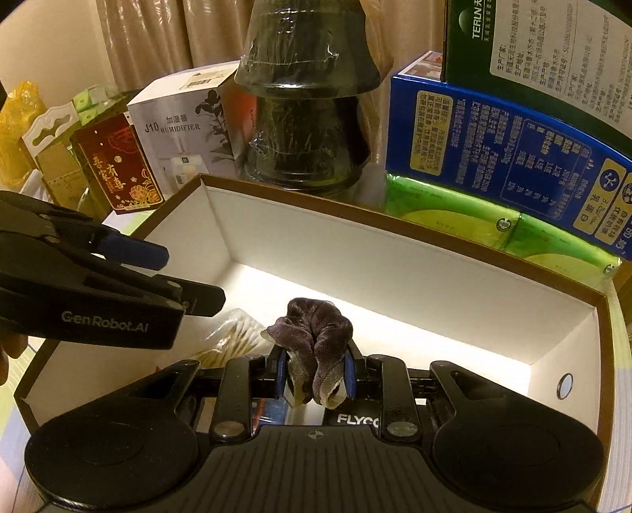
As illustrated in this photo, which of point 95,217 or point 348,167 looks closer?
point 348,167

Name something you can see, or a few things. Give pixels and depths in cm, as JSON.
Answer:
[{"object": "purple velvet scrunchie", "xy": [316, 336], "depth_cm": 12.6}]

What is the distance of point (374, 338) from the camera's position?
0.25 metres

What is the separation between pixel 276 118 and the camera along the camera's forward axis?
233mm

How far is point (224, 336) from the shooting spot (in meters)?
0.24

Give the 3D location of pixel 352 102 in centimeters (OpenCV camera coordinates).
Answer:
(3.4, -15.1, 23.0)

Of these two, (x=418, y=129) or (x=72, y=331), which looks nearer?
(x=72, y=331)

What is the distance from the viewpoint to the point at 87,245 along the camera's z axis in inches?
5.63

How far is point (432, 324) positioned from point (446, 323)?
0.01 metres

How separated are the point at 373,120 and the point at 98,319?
0.26 meters

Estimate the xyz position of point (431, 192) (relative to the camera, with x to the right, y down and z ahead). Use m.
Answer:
(0.103, -0.070, 0.239)

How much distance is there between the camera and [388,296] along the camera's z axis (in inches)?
9.31

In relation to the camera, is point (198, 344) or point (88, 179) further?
point (88, 179)

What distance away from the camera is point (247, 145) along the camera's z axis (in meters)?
0.28

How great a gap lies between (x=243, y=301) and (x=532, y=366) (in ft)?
0.95

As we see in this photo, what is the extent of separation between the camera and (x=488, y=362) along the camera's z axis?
0.22m

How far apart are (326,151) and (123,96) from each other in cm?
111.9

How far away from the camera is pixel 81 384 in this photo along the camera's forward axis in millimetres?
164
